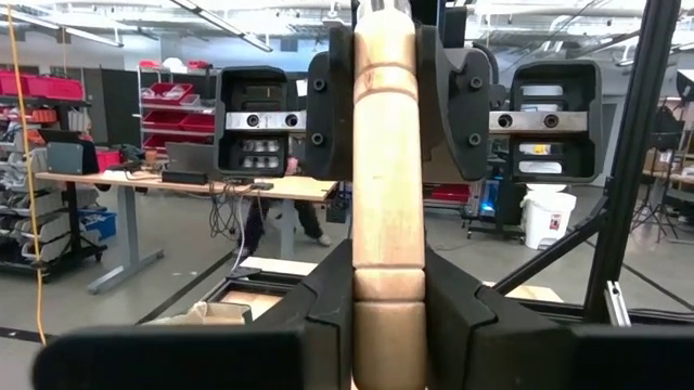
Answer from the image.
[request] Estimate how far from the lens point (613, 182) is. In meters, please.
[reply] 0.616 m or so.
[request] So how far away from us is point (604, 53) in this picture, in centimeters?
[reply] 475.9 cm or so.
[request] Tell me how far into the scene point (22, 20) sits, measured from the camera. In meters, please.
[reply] It's about 4.439 m away.
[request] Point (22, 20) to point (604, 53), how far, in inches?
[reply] About 302.1 in.
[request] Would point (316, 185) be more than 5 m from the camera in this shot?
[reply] No.
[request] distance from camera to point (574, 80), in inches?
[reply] Close to 6.5 in.
